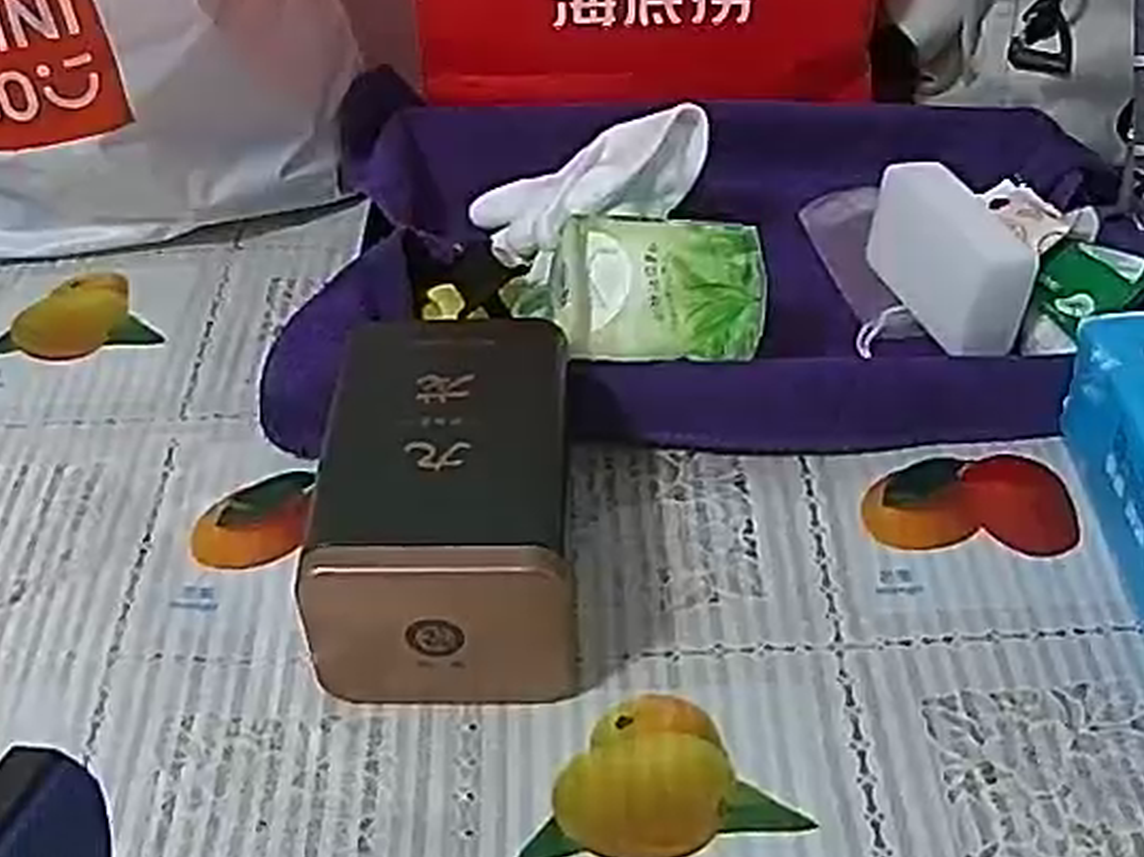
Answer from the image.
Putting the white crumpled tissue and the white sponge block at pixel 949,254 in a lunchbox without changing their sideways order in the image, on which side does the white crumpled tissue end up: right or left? Left
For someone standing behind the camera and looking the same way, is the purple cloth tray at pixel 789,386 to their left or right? Right
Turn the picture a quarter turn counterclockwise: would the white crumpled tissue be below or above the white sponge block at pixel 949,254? Below
